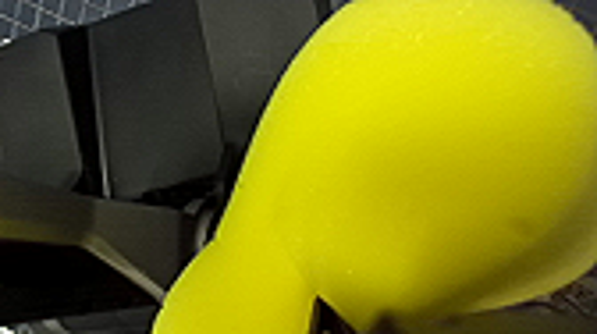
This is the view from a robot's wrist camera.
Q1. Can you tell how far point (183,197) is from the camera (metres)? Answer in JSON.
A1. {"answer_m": 0.402}

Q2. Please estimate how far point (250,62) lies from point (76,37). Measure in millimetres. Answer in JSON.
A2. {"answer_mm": 261}

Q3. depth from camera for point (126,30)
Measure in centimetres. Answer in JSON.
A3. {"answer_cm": 40.4}

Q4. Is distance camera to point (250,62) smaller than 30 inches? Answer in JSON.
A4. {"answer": true}

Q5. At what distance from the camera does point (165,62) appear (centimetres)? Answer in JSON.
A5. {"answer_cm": 39.2}

